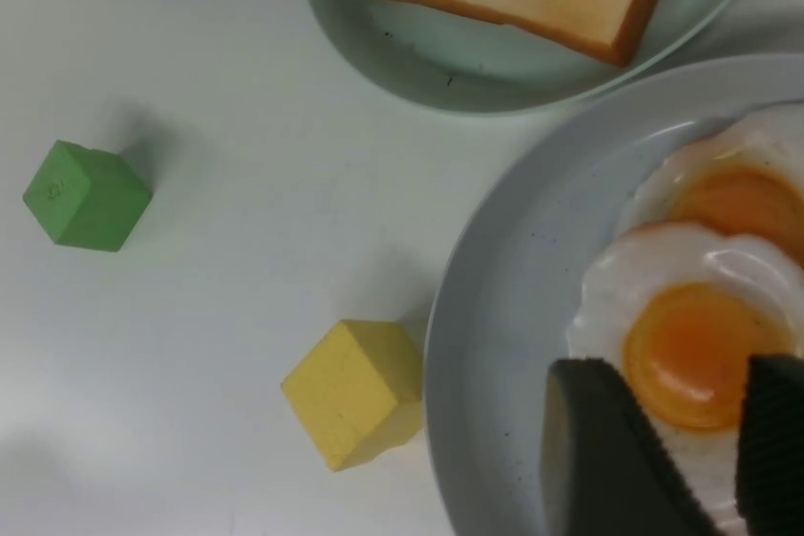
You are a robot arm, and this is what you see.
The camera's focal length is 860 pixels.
**Question:** Would a stick that only spans the distance from the camera to the green cube at (x=86, y=196) be long enough to touch the fried egg at (x=803, y=179) from the camera?
**Answer:** Yes

**Question:** Pulled directly away from the camera, would the fried egg at (x=803, y=179) lead the way ahead of the green cube at (x=86, y=196)?
**Answer:** No

**Question:** If a box is put right beside the fried egg at (x=803, y=179) on its left-hand side in the picture, is it horizontally closer to the green cube at (x=86, y=196) than the fried egg at (x=803, y=179) is?
**Answer:** Yes

**Question:** To slide the green cube at (x=86, y=196) toward the centre of the photo, which side of it should I push, left or right?
**Answer:** Left

